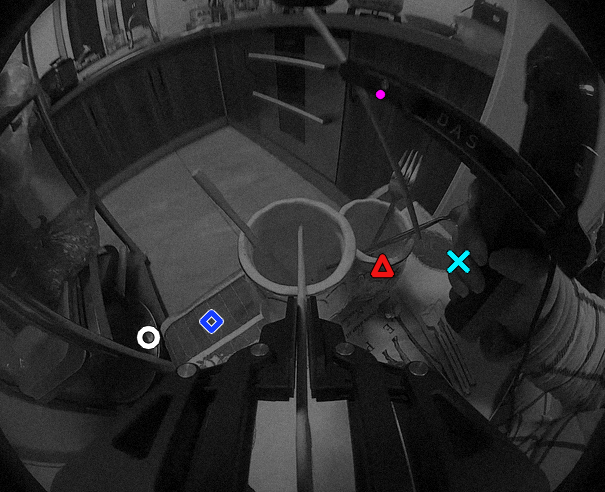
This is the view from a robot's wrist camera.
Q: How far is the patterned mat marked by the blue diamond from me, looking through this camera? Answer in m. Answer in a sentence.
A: Relative to the camera, the patterned mat marked by the blue diamond sits at a depth of 0.256 metres.
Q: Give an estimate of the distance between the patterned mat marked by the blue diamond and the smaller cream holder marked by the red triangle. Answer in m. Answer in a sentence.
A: From the patterned mat marked by the blue diamond to the smaller cream holder marked by the red triangle it is 0.201 metres.
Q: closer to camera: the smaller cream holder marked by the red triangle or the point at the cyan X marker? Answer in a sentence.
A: Of the smaller cream holder marked by the red triangle and the point at the cyan X marker, the shallower in depth is the point at the cyan X marker.
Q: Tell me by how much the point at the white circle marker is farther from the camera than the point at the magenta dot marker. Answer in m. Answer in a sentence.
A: How much farther the point at the white circle marker is than the point at the magenta dot marker from the camera: 0.394 metres.
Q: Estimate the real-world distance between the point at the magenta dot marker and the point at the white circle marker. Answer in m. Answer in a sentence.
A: The distance from the point at the magenta dot marker to the point at the white circle marker is 0.688 metres.
